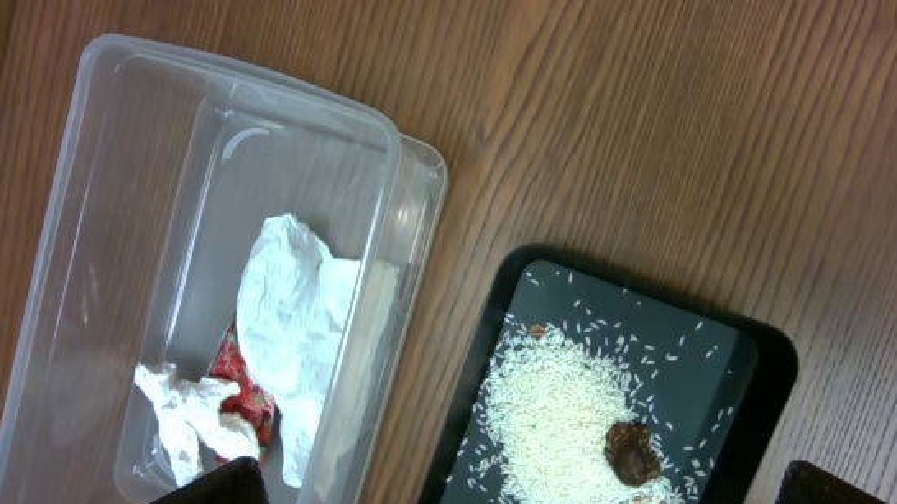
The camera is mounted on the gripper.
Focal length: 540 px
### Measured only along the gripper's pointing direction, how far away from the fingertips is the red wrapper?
Approx. 23.1 centimeters.

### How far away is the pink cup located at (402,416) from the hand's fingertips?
Not in view.

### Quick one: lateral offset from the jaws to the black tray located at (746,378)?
Right: 15.0 centimeters.

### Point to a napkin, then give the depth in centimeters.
(294,329), 35.4 centimeters

